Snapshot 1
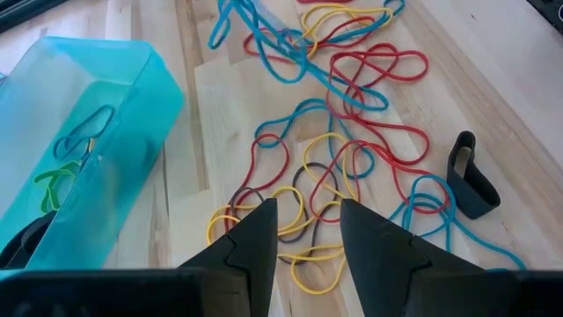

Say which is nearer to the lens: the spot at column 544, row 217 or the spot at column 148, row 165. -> The spot at column 544, row 217, by the look of it.
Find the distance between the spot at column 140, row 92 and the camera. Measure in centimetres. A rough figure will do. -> It's roughly 25 cm from the lens.
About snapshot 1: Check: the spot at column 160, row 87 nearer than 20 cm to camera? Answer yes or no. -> no
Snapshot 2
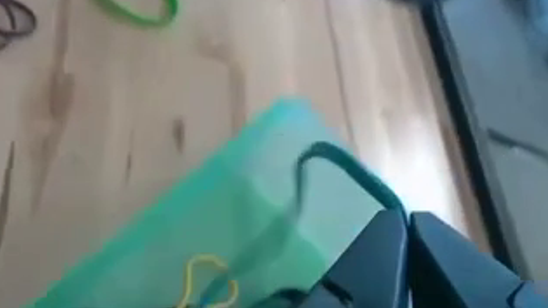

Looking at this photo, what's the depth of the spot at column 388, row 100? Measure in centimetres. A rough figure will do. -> Estimated at 49 cm.
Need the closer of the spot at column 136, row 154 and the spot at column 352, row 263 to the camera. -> Should be the spot at column 352, row 263.
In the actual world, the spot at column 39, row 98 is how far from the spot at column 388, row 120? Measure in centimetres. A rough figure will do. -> 27 cm or so.
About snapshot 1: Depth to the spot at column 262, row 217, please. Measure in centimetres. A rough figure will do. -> 9 cm or so.
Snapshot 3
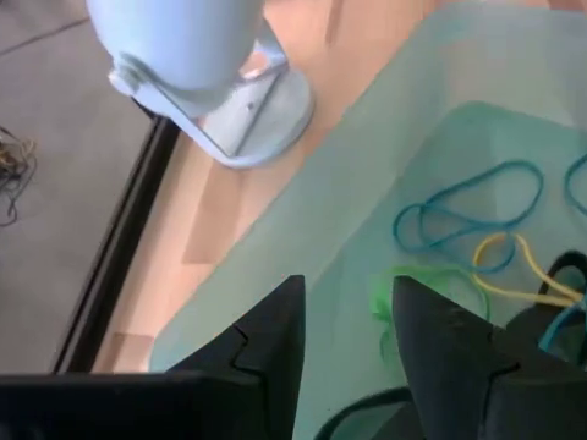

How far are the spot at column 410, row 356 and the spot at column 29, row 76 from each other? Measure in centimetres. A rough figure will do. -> Best guess: 357 cm.
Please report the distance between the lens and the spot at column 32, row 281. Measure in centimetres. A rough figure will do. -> I'd estimate 178 cm.
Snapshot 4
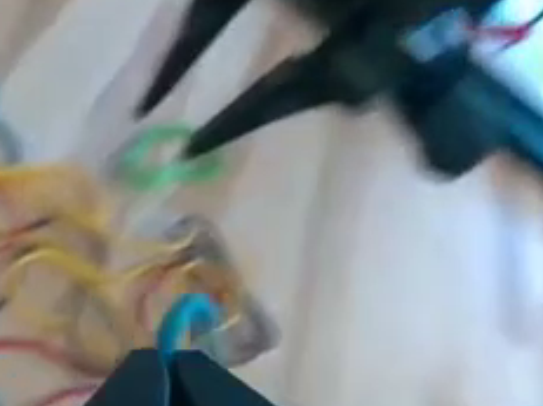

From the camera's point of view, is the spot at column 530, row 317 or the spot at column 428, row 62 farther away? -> The spot at column 530, row 317, by depth.
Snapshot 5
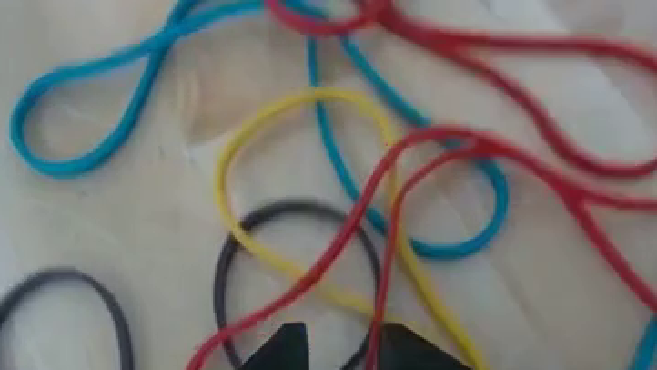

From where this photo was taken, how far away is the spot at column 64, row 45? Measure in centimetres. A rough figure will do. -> The spot at column 64, row 45 sits about 14 cm away.
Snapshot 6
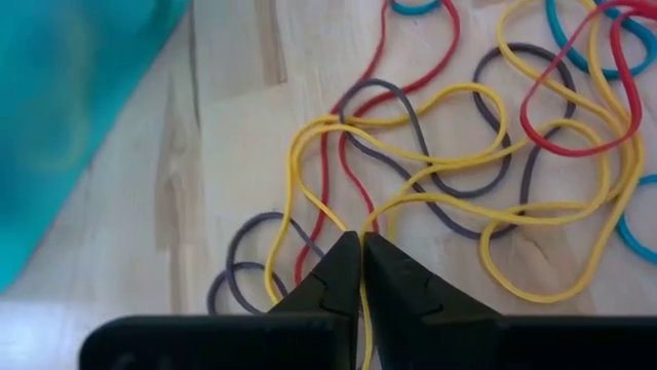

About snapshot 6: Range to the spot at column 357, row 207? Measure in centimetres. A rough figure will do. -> Its depth is about 13 cm.
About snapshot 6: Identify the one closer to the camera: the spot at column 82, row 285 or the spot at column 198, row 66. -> The spot at column 82, row 285 is the nearer one.
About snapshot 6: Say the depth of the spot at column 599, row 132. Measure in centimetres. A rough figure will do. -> Maybe 12 cm.
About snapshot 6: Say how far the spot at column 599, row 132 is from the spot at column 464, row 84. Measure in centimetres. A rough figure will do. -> About 5 cm apart.
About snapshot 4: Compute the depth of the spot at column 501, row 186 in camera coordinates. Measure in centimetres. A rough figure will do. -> Roughly 62 cm.
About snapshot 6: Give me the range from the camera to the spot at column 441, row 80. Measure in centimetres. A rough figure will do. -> Close to 14 cm.
